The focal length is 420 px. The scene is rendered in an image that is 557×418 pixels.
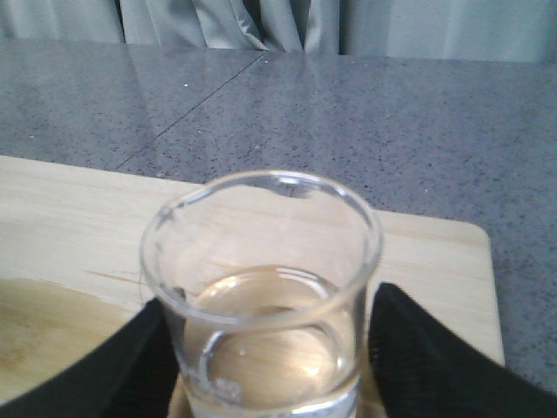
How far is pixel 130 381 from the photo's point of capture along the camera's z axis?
0.252ft

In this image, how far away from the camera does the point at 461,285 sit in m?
0.155

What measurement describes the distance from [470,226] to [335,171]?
99 mm

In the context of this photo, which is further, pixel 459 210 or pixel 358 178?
pixel 358 178

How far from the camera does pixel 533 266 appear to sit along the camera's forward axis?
18.8 centimetres

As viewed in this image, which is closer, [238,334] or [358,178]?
[238,334]

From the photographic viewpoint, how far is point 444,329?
0.089 meters

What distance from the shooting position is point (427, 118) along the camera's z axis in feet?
1.079

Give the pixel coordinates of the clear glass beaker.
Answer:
(265,295)

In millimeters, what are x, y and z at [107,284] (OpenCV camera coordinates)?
(-67, 32, 164)

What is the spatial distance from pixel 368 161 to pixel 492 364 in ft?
0.681

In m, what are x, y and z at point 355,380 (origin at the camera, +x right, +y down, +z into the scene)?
(0.019, 0.046, 0.109)

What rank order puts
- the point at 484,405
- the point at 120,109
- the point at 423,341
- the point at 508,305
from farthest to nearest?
1. the point at 120,109
2. the point at 508,305
3. the point at 423,341
4. the point at 484,405

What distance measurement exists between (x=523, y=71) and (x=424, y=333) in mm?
414

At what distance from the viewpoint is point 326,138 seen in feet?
1.009

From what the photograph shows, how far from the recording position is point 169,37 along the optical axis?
0.547m

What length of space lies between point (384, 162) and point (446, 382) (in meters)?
0.213

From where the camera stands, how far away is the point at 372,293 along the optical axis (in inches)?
6.08
